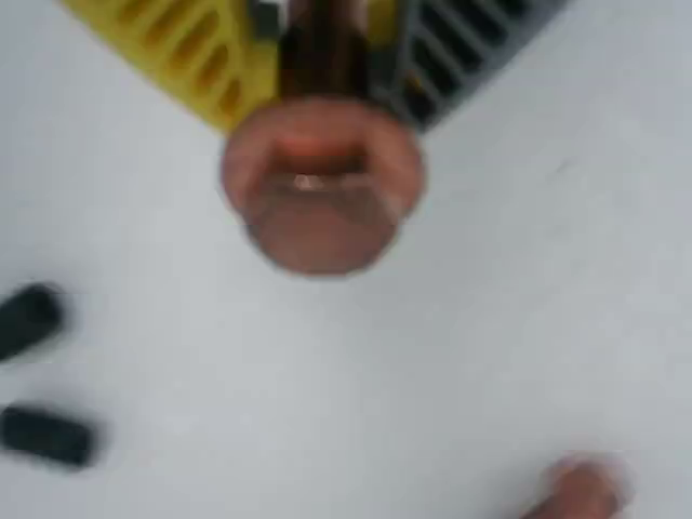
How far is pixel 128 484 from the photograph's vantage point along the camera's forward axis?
21.7cm

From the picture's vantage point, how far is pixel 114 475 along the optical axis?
0.712 feet

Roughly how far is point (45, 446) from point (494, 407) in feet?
0.718

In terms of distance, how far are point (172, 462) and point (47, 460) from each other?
51mm

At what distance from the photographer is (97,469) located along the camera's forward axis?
21.6 centimetres

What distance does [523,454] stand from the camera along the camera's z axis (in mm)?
271

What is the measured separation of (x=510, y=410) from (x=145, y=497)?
0.189 m

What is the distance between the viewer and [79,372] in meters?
0.230

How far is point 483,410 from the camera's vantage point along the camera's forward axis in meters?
0.271

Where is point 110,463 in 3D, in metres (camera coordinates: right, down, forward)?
(-0.099, 0.093, 0.219)

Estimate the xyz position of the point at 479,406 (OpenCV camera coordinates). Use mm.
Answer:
(80, 84, 271)

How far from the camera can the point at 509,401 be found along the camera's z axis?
0.888 feet

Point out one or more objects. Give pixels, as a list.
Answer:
- bolt [320,184]

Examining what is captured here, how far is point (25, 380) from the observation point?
222 millimetres

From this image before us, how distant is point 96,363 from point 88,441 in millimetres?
36
